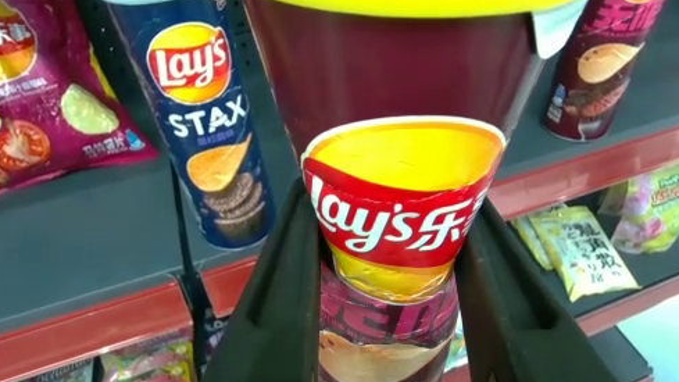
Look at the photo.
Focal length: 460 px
### The point at 650,96 — depth?
About 48 centimeters from the camera.

### Which one is closer up, the point at 9,65 or the point at 202,272?
The point at 202,272 is closest.

### Work out which of the point at 122,363 and the point at 25,92 is closer to the camera.
Closer: the point at 25,92

### How far from the camera would you say the point at 610,174 is?
Roughly 44 centimeters.

